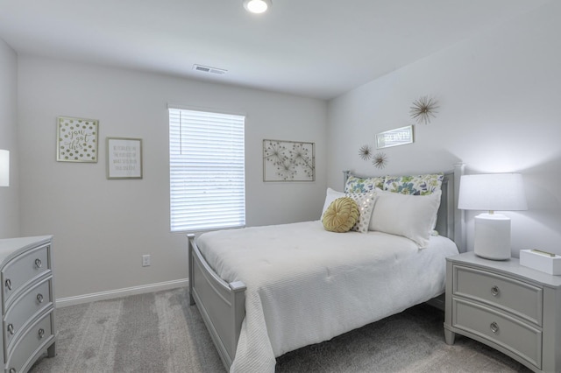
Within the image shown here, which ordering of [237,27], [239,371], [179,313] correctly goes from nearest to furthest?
[239,371]
[237,27]
[179,313]

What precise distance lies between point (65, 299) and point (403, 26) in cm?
392

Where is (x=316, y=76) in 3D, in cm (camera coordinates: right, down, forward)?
(41, -128, 305)

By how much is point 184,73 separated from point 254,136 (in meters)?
1.08

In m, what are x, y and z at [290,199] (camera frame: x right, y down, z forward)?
(0.14, 0.18, 3.74)

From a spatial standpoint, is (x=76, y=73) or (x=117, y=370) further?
(x=76, y=73)

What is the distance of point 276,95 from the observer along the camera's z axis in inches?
142

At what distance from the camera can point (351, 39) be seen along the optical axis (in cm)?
226

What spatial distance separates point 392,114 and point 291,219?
1.86 metres

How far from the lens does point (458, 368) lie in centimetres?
168

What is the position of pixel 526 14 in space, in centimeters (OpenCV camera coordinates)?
(180, -126, 192)

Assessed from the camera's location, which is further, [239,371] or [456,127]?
[456,127]

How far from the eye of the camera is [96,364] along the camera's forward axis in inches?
68.6

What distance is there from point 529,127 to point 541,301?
4.03 ft

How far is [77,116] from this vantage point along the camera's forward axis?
2.63m

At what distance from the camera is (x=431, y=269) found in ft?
6.81

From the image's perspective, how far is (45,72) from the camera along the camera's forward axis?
8.23 feet

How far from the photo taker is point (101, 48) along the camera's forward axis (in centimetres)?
236

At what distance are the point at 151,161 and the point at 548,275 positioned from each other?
11.3ft

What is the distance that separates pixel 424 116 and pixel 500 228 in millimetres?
1292

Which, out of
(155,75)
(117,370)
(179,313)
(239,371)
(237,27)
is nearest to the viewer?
(239,371)

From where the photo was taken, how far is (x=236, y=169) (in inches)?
134

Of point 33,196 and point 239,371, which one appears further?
point 33,196
